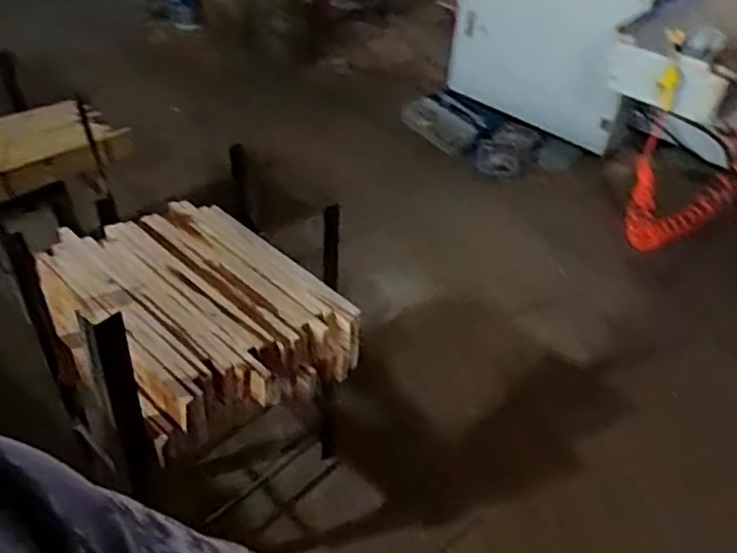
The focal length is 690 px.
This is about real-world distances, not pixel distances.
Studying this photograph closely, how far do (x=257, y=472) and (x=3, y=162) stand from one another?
1172 millimetres

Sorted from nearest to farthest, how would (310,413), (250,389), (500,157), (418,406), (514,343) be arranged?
(250,389) < (310,413) < (418,406) < (514,343) < (500,157)

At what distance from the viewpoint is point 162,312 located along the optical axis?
131.3 cm

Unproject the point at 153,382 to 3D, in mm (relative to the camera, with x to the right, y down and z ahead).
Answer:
(-372, 183, 1190)

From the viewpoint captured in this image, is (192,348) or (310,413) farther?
(310,413)

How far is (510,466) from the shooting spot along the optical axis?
1.790m

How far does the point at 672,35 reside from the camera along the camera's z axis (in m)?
2.004

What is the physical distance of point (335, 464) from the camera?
5.666 feet

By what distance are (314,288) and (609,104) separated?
1.590 metres

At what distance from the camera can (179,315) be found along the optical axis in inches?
51.50

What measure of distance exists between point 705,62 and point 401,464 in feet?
4.527

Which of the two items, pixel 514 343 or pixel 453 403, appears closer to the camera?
pixel 453 403

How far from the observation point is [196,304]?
1.328m

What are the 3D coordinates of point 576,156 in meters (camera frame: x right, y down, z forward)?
(0.830, -0.478, 2.736)

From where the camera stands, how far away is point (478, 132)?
2739 millimetres

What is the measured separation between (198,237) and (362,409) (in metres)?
0.707

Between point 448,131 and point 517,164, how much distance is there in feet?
0.995

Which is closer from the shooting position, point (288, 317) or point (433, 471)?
point (288, 317)

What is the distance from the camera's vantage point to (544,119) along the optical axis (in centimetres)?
279.5

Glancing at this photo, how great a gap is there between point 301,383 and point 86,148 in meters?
0.986

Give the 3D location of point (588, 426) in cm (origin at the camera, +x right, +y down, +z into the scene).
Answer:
(58.4, 39.8, 182.7)

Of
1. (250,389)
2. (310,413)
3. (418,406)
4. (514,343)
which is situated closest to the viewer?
(250,389)

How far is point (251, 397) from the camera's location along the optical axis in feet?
4.053
